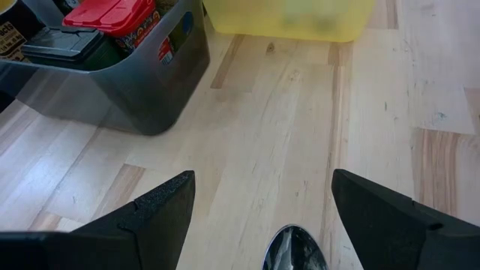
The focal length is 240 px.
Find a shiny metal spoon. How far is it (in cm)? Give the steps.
Pixel: (294, 252)
Edges: (268, 247), (319, 247)
Size in the image = 319 − 268 = 51 px
Actual size ≈ 2.7 cm
Distance = focal length × actual size / size in the image = 240 × 2.7 / 51 = 12.7 cm
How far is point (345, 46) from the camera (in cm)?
24.8
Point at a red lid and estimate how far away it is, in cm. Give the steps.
Pixel: (115, 16)
Edges: (64, 18), (145, 18)
Size in the image = 145 − 64 = 81 px
Actual size ≈ 6.3 cm
Distance = focal length × actual size / size in the image = 240 × 6.3 / 81 = 18.7 cm
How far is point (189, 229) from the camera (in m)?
0.17
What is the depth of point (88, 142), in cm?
22.4
